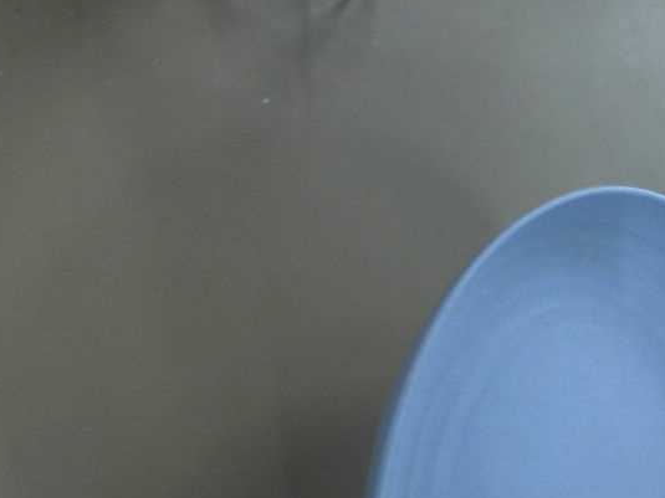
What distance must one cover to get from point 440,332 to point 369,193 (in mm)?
87

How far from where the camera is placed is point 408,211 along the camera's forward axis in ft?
0.833

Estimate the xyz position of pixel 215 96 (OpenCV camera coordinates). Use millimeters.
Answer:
(-45, -59, 221)

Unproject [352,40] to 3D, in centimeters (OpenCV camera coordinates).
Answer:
(0.9, -9.0, 24.9)

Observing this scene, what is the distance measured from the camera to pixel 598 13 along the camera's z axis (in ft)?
1.031

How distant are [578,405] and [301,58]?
0.556ft

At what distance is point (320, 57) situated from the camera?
24.2 cm

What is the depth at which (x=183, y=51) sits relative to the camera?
0.217 meters

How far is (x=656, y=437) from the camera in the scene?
0.711 feet

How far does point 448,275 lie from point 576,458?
9.1 cm

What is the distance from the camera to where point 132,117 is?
0.208 m

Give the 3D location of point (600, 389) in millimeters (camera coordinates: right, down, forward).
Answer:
(96, 50, 209)

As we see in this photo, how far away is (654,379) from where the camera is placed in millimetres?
219

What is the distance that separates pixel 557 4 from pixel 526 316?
0.624ft

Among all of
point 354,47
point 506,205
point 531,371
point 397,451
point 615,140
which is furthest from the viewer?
point 615,140

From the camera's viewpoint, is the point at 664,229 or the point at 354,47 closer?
the point at 664,229

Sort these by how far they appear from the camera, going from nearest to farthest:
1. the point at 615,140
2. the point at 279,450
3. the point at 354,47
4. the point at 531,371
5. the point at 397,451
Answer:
the point at 397,451 → the point at 531,371 → the point at 279,450 → the point at 354,47 → the point at 615,140

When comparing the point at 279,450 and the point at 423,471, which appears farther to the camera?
the point at 279,450

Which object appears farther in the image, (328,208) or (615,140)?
(615,140)

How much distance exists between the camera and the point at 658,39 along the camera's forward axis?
0.333 m

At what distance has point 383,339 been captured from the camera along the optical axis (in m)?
0.243

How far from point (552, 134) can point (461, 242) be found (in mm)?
81

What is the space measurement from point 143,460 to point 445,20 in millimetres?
227
